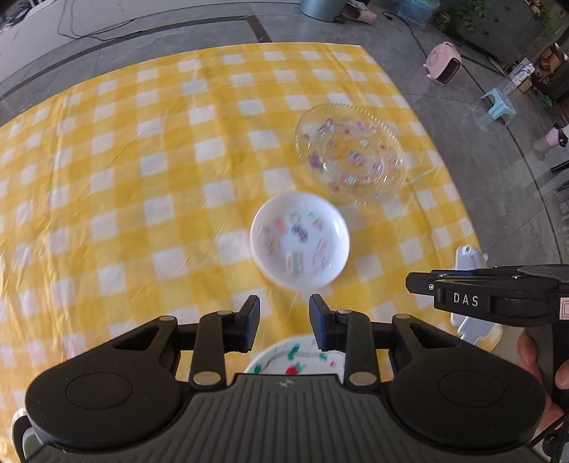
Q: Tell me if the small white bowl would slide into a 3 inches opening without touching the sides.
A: no
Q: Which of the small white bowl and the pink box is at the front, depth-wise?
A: small white bowl
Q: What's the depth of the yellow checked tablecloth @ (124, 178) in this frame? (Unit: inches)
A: 9.8
